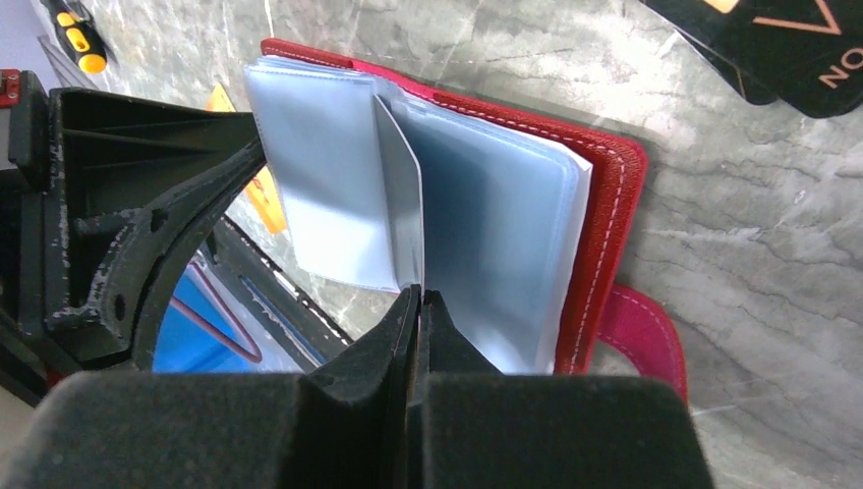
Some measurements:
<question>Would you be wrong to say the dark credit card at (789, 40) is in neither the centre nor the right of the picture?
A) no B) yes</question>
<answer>B</answer>
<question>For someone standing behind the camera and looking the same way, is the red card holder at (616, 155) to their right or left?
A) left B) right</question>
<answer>B</answer>
